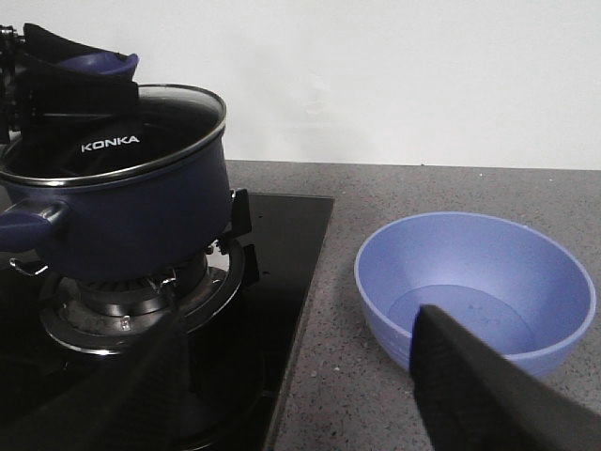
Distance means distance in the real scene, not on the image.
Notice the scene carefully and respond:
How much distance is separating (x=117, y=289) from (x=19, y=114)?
143mm

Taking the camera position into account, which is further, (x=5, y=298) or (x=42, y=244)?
(x=5, y=298)

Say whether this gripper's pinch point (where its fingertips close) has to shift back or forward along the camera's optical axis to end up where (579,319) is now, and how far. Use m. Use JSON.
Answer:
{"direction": "forward", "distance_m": 0.154}

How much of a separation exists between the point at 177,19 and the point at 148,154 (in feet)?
1.082

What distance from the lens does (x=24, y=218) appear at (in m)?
0.275

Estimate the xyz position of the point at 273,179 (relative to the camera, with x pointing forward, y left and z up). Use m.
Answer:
(0.596, 0.039, 0.046)

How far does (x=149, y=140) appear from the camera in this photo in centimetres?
31.8

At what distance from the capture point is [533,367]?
9.89 inches

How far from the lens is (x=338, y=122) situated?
23.35 inches

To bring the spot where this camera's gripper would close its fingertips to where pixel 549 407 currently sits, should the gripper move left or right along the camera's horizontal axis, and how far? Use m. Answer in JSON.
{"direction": "right", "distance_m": 0.037}

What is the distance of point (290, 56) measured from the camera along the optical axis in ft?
1.832

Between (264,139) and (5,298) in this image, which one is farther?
(264,139)

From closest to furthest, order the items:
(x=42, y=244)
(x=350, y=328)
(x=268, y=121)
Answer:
1. (x=42, y=244)
2. (x=350, y=328)
3. (x=268, y=121)

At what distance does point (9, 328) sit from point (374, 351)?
29.9cm

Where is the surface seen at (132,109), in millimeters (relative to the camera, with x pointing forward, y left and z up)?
(327, 121, 75)

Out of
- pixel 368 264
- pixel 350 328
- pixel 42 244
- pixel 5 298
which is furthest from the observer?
pixel 5 298

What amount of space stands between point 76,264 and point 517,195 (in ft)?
1.490

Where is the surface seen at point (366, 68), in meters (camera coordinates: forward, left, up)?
(0.549, -0.075, 0.175)

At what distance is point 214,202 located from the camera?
0.354 meters

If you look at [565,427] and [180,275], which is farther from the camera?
[180,275]

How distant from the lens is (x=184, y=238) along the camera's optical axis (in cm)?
33.6

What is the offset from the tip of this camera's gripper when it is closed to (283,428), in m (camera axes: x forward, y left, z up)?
(0.182, 0.014, -0.106)

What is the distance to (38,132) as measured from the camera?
30.7 cm

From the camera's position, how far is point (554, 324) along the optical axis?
306 millimetres

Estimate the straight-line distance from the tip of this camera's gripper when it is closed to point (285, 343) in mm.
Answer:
247

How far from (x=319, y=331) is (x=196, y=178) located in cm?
15.4

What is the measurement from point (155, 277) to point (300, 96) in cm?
32.7
